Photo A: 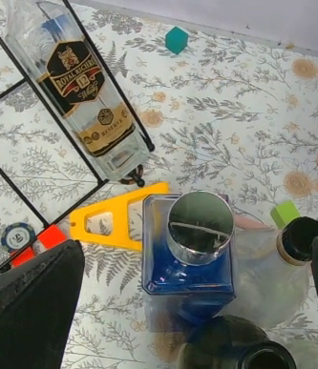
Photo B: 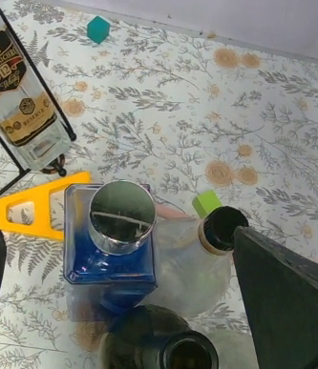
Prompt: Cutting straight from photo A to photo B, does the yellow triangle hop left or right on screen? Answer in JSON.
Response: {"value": "left"}

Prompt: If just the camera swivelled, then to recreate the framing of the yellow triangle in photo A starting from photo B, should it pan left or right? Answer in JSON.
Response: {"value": "left"}

